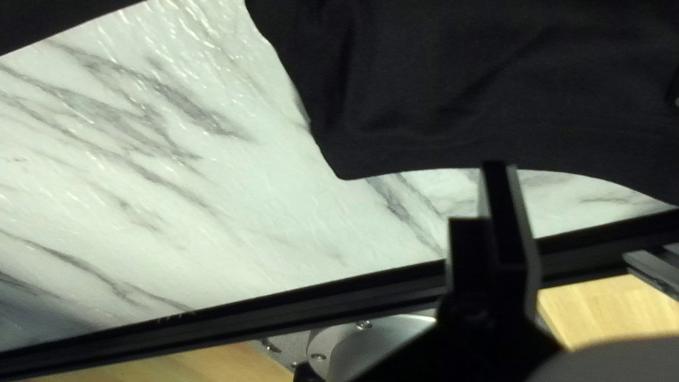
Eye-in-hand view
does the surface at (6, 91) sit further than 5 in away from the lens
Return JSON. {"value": true}
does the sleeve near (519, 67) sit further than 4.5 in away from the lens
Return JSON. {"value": true}
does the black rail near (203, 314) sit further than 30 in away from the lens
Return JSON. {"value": false}
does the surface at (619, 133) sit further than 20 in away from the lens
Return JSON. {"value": false}
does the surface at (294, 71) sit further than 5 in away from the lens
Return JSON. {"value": true}
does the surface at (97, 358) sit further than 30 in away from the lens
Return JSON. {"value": false}
